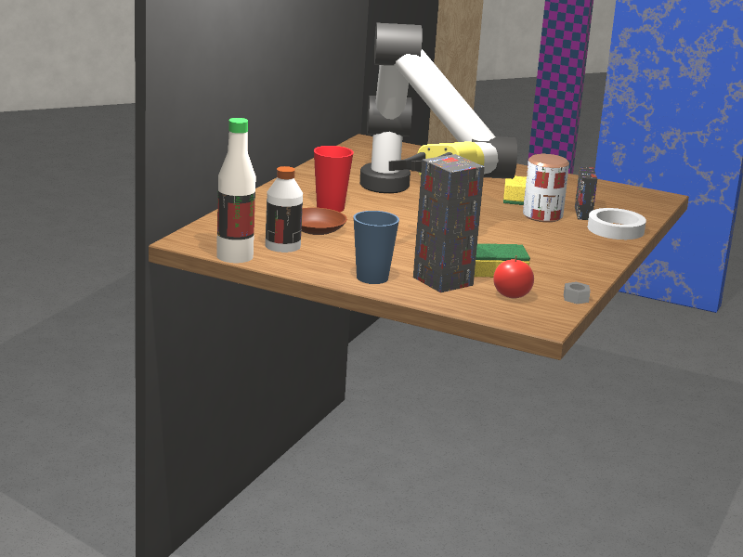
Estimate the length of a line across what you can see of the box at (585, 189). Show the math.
Physical size ≈ 9.8 cm
Edges: (582, 219), (589, 167)
Apparent size = √((589 − 582)² + (219 − 167)²) = 52 px
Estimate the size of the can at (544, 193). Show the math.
Physical size ≈ 12.1 cm
Edges: (542, 221), (549, 154)
Apparent size = √((549 − 542)² + (221 − 154)²) = 67 px
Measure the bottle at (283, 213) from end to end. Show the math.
Physical size ≈ 14.3 cm
Edges: (282, 252), (285, 166)
Apparent size = √((285 − 282)² + (252 − 166)²) = 86 px
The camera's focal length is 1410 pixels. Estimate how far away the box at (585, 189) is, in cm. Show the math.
Depth = focal length × physical size / apparent size = 1410 × 9.8 / 52 = 265.7 cm
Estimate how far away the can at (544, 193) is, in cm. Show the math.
Depth = focal length × physical size / apparent size = 1410 × 12.1 / 67 = 254.6 cm
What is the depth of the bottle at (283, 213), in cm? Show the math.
Depth = focal length × physical size / apparent size = 1410 × 14.3 / 86 = 234.5 cm
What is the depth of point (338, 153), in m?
2.566
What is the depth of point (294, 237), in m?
2.350
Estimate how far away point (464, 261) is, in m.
2.235
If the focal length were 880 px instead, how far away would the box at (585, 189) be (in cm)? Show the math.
Depth = focal length × physical size / apparent size = 880 × 9.8 / 52 = 165.8 cm
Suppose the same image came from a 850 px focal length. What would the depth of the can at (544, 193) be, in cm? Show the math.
Depth = focal length × physical size / apparent size = 850 × 12.1 / 67 = 153.5 cm
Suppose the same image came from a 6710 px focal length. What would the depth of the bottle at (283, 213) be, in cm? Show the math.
Depth = focal length × physical size / apparent size = 6710 × 14.3 / 86 = 1115.7 cm
